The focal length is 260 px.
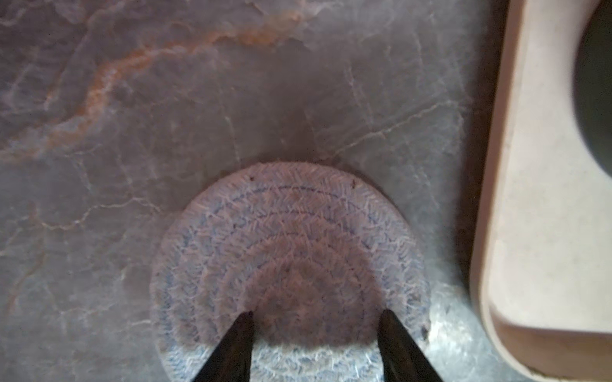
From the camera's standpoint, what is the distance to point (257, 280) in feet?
0.316

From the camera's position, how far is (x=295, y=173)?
9.2cm

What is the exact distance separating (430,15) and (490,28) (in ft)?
0.067

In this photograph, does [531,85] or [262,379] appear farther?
[262,379]

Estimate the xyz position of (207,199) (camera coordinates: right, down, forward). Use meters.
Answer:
(-0.035, 0.003, 0.096)

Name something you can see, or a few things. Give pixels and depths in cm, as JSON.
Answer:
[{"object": "grey coaster", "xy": [289, 236], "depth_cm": 9.4}, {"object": "desk", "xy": [149, 88], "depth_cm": 9.3}]

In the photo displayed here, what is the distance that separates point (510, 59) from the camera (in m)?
0.075

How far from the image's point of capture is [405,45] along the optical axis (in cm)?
8.5

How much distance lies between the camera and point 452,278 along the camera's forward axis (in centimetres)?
10.0

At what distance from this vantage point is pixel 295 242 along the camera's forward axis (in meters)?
0.094

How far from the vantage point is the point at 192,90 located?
9.2cm

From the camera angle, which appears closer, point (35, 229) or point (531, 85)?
point (531, 85)

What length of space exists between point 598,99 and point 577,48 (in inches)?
0.69

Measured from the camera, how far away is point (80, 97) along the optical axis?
9.5cm

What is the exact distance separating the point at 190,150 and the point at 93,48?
4.5cm

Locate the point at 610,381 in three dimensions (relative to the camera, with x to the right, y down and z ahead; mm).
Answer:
(105, 61, 89)

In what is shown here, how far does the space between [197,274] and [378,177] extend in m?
0.073
